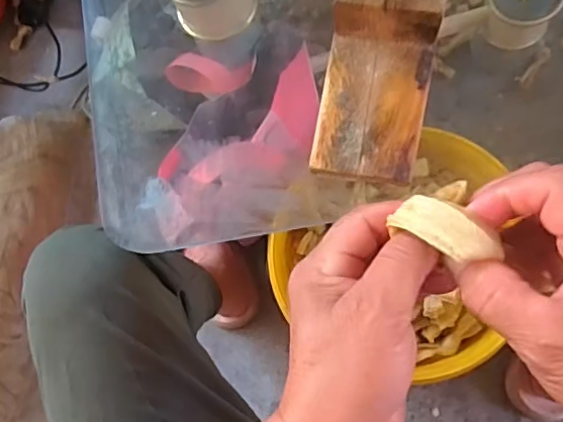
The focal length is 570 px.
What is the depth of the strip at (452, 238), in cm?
24.6
